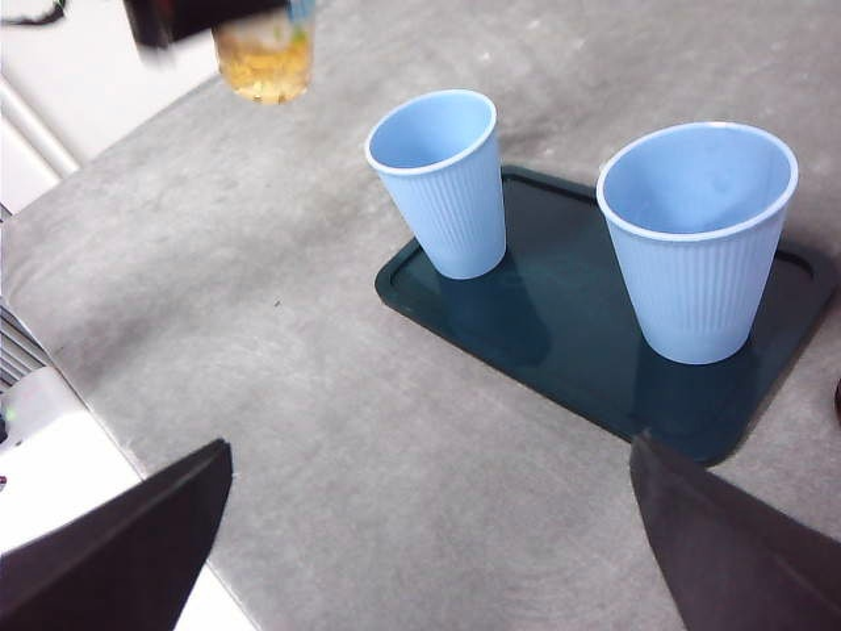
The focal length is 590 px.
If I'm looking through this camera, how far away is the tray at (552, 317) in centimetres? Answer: About 38.0 cm
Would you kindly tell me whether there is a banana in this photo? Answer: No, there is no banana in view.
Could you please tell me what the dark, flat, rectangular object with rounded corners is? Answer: A tray
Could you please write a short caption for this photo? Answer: Two light blue cups on a dark tray
